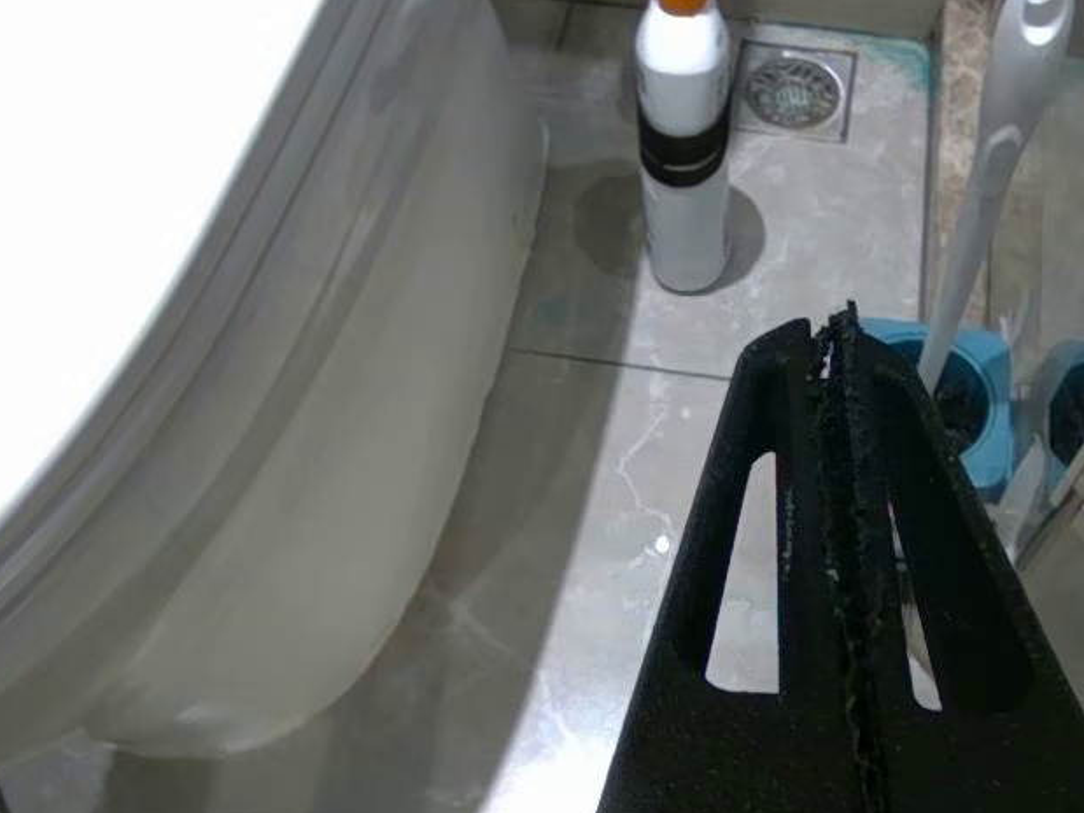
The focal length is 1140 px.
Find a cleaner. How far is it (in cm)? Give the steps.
Position in the image: (685, 62)
Edge pixels: (638, 119), (729, 119)
Span in the image = 729 - 638 = 91 px
Actual span ≈ 5.5 cm
Distance from the camera = focal length · actual span / span in the image = 1140 · 5.5 / 91 = 68.9 cm
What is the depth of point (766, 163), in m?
0.880
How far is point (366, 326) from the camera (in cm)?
60.0
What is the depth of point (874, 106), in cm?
91.2
